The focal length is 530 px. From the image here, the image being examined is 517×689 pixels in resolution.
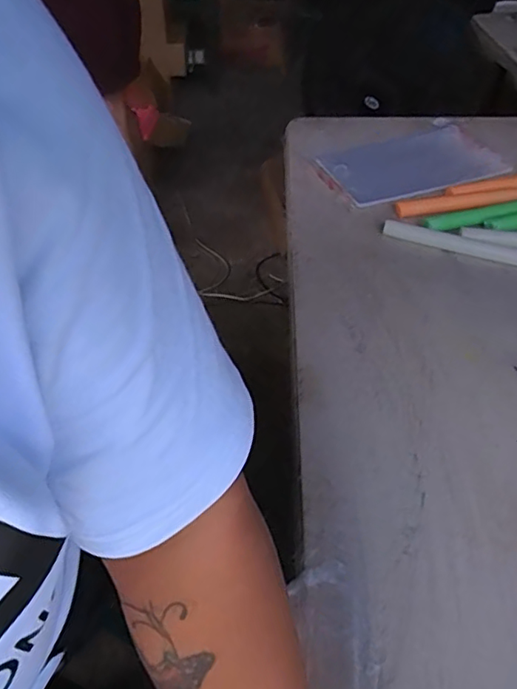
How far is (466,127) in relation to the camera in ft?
3.05

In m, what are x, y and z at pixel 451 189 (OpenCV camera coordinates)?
(0.291, -0.235, 0.789)

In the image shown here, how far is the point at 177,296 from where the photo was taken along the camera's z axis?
214 millimetres

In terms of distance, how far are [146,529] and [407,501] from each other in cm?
32.1

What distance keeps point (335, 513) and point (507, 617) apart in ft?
0.49

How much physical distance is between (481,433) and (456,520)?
9.8 cm

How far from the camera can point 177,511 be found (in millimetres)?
224

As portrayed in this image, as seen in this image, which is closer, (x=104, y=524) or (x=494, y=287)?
(x=104, y=524)

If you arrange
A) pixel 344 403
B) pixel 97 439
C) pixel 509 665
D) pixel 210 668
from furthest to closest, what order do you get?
pixel 344 403, pixel 509 665, pixel 210 668, pixel 97 439

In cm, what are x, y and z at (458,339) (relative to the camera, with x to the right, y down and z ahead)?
(22.8, -0.7, 60.4)

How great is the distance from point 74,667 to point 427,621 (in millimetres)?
770

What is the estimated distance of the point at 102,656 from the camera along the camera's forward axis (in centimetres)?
95.6

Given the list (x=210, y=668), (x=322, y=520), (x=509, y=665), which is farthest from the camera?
(x=322, y=520)

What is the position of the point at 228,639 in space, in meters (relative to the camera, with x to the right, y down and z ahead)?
(-0.014, 0.141, 0.266)

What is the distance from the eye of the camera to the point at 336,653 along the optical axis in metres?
0.40

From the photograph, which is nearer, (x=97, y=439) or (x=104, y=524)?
(x=97, y=439)

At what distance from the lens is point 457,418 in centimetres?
53.8

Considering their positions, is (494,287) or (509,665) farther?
(494,287)

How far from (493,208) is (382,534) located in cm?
51.6

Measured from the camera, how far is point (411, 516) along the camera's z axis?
0.47 m

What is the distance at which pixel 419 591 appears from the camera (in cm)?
43.3

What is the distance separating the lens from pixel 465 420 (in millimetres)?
536

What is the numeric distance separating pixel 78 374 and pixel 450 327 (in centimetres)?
53.2
